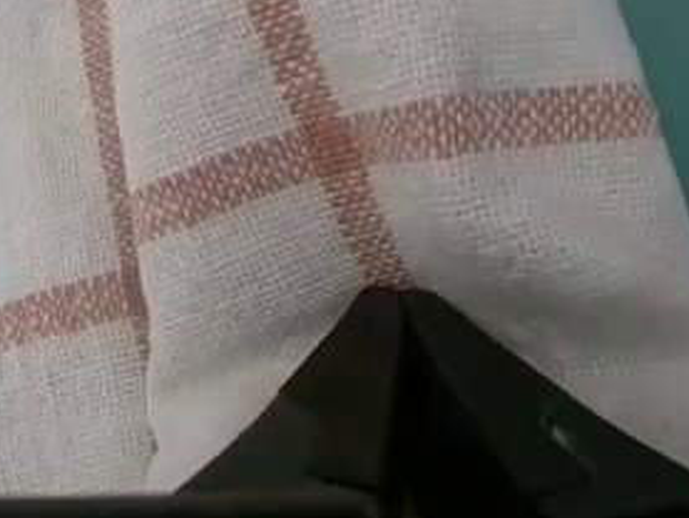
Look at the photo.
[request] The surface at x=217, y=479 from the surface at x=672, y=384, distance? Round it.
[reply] 3 inches.
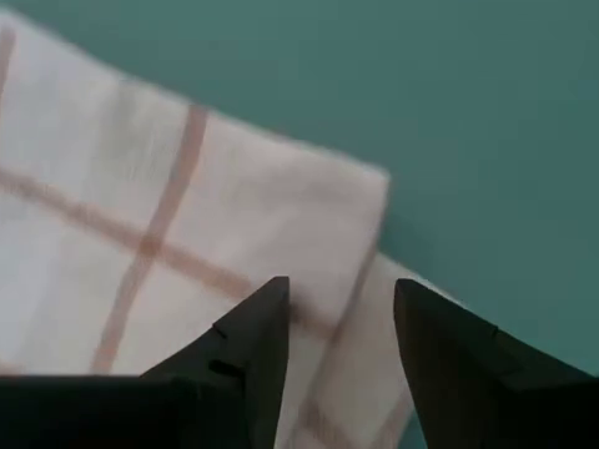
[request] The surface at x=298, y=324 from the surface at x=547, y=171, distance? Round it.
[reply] 4 inches.
